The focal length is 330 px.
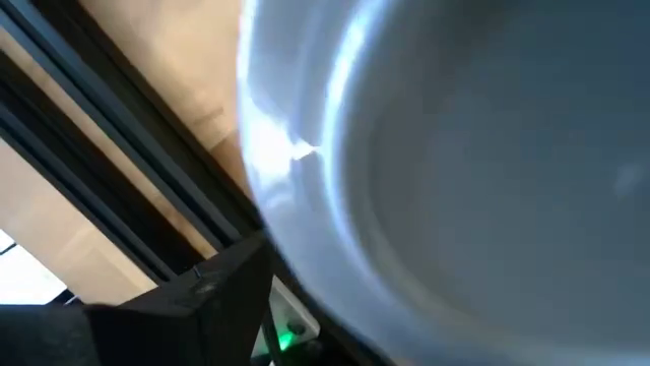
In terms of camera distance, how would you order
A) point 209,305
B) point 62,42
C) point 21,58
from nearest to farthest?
point 209,305 → point 62,42 → point 21,58

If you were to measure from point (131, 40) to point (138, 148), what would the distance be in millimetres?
46

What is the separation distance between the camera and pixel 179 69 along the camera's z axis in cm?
13.7

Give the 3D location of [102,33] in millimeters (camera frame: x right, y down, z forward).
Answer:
(-95, -64, 137)

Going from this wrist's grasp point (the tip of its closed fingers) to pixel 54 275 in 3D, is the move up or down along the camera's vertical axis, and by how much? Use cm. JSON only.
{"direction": "down", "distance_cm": 4.5}

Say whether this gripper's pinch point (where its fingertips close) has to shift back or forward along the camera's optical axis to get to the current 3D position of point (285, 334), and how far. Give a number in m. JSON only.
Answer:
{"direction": "forward", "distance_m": 0.056}

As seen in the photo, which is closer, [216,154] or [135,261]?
[216,154]

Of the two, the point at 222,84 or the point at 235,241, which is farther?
the point at 235,241

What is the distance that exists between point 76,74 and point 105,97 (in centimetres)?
1.4

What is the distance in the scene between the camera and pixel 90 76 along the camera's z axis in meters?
0.133

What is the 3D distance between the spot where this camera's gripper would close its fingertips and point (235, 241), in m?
0.073

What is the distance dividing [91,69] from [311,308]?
0.460ft

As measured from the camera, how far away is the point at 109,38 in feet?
0.452

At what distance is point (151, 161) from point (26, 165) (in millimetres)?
92

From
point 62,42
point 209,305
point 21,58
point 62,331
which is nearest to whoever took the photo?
point 62,331

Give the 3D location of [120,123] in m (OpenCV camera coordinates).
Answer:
(-0.090, -0.027, 0.142)

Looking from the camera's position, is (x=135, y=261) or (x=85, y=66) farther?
(x=135, y=261)

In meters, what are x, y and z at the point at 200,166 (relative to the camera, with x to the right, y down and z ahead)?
(-0.059, -0.009, 0.152)

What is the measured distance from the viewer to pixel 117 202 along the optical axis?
16.9 centimetres

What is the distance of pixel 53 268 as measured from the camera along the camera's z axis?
227 millimetres

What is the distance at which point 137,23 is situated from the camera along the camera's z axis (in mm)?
132

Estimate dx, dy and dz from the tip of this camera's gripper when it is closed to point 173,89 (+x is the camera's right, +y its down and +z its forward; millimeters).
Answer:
(-77, -61, 33)

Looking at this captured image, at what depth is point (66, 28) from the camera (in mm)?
130

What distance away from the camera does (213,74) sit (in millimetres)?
135

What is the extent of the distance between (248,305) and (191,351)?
2.5cm

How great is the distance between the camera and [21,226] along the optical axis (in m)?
0.211
